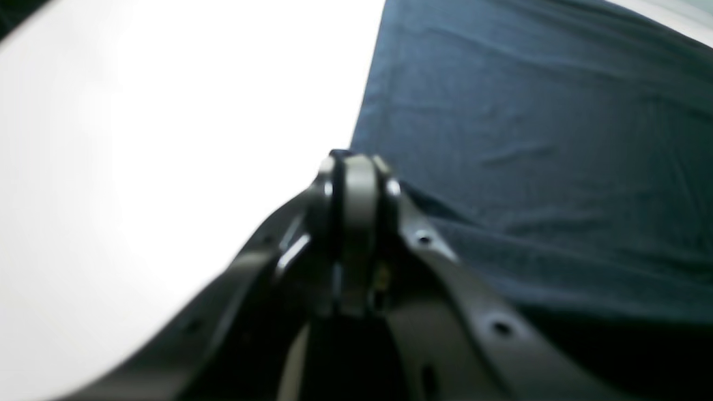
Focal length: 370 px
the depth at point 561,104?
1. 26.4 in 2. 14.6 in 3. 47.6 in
2

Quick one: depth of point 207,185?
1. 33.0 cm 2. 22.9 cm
2

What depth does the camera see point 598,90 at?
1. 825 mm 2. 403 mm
2

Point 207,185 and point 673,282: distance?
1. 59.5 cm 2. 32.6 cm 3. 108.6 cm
2

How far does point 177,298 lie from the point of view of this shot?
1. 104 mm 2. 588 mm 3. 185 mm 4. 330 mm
3

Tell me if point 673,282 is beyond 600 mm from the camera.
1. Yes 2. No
2

